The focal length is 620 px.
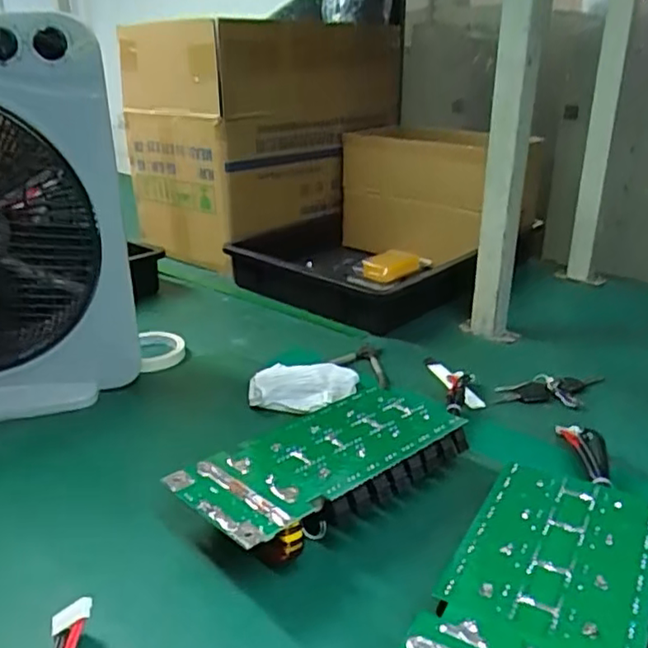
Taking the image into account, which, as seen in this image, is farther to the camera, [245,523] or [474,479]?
[474,479]

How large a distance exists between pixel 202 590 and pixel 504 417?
414mm

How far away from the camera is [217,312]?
98.5 cm

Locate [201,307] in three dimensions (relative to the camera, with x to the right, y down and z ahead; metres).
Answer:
(-0.199, -0.026, 1.008)

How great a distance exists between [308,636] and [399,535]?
0.448 feet

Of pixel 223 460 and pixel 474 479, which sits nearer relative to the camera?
pixel 223 460

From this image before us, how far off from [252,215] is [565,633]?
98.4cm

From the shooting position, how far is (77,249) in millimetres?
693

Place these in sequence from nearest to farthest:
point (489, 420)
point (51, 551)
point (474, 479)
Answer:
point (51, 551) < point (474, 479) < point (489, 420)

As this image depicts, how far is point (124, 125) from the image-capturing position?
43.65 inches

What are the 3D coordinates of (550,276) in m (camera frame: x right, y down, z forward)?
(0.433, -0.091, 1.186)

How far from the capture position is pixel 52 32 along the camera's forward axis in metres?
0.571

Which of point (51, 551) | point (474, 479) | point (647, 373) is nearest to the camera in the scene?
point (51, 551)

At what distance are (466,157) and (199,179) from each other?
464mm

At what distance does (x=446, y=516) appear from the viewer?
1.895ft

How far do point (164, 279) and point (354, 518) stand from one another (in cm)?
67.2

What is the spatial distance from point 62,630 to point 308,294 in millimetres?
642

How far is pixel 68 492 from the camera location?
1.967ft

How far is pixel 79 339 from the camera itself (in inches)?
29.64

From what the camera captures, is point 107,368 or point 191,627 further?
point 107,368

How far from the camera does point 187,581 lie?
49.5cm

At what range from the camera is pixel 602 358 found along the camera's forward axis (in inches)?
33.86

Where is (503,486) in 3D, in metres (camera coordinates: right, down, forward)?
(0.154, 0.139, 0.531)
